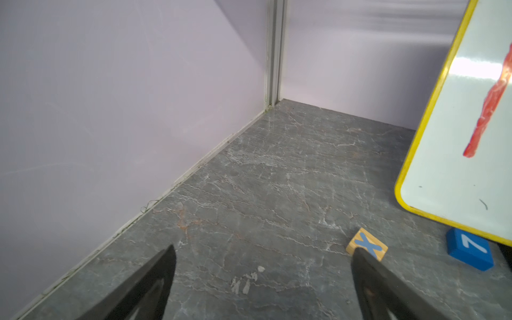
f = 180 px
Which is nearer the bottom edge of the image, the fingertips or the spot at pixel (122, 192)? The fingertips
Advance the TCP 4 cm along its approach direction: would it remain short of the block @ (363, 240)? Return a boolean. True
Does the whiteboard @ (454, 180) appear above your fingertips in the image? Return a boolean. True
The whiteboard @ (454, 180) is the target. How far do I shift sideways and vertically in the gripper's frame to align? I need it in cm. right: 21.9, down: 2.3
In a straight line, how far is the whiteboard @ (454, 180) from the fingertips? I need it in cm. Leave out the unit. 24.3
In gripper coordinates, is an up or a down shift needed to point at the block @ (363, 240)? down
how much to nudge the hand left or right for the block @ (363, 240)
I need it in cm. right: 11.7
